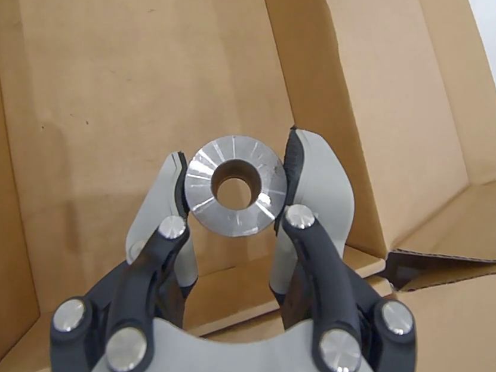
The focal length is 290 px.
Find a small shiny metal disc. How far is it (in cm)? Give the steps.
Position in the image: (241, 157)
Opposite edges: (235, 135), (235, 236)
Size in pixels = 236 - 135 = 101 px
Real size: about 4.0 cm
Depth = focal length * real size / size in pixels = 290 * 4.0 / 101 = 11.5 cm
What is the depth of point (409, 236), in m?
0.178
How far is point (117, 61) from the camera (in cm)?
20.5
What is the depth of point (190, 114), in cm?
21.3
